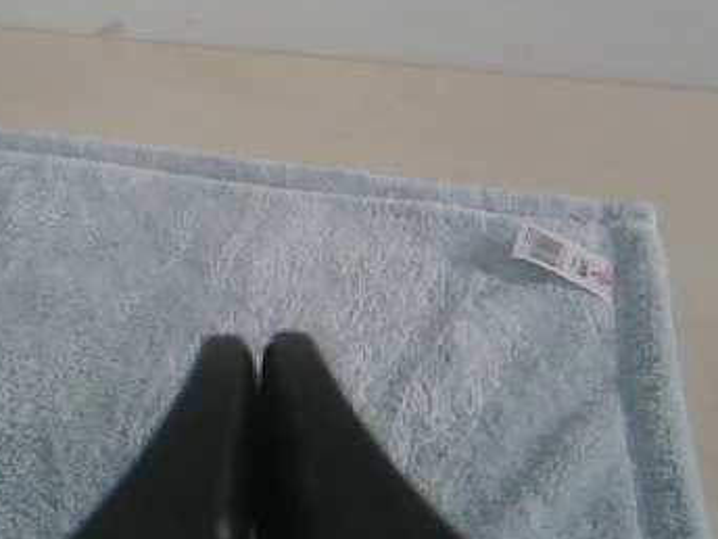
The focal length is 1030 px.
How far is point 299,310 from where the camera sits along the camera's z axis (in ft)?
1.479

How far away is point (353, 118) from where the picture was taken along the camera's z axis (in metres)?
0.614

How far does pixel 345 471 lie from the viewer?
89 millimetres

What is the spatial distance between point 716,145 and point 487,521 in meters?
0.333

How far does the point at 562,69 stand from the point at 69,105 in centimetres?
31.7

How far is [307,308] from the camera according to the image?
1.479 feet

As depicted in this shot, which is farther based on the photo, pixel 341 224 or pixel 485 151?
pixel 485 151

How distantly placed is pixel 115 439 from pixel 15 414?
4.1 centimetres

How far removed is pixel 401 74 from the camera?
670 millimetres

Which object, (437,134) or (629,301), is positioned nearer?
(629,301)

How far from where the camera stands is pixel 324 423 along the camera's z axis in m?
0.097

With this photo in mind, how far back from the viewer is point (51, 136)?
56.0 centimetres

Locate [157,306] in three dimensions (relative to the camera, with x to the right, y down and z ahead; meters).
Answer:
(-0.087, 0.016, 0.446)

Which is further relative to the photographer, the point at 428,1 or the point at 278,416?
the point at 428,1

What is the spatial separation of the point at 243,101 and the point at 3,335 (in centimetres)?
25.0

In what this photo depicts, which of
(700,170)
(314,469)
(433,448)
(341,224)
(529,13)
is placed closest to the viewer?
(314,469)

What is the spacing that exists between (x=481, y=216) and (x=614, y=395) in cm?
12.8

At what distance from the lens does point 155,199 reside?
516 millimetres

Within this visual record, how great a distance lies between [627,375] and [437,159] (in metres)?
0.186

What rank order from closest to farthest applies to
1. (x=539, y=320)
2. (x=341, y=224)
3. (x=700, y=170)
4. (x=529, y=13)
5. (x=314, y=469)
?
(x=314, y=469) < (x=539, y=320) < (x=341, y=224) < (x=700, y=170) < (x=529, y=13)

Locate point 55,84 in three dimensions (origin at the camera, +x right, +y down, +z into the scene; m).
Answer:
(-0.192, -0.116, 0.630)

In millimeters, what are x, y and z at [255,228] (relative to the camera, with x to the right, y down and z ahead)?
(-50, -19, 500)

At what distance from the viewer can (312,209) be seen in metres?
0.517
